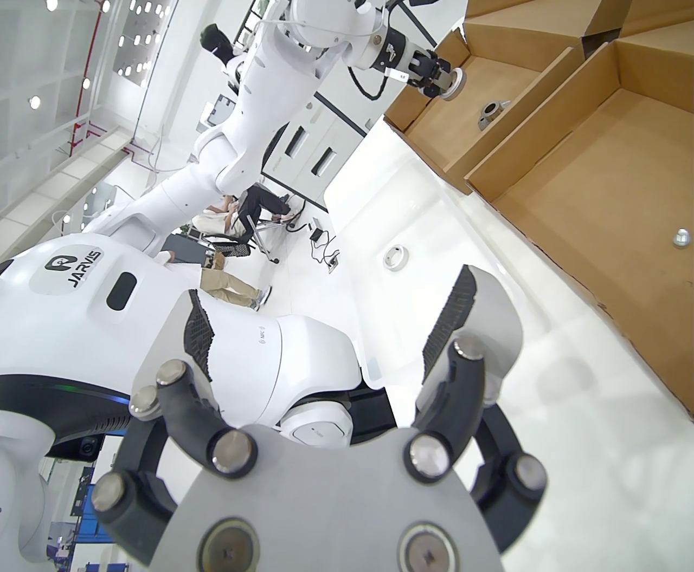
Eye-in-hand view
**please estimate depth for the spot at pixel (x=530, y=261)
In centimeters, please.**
30.3 cm

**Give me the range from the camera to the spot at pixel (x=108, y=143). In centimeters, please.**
562.4 cm

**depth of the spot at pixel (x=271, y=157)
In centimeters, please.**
95.7 cm

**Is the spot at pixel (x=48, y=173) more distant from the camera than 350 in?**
nope

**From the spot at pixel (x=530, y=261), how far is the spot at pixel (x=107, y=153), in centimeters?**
788.6 cm

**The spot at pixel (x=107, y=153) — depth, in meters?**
5.490 m

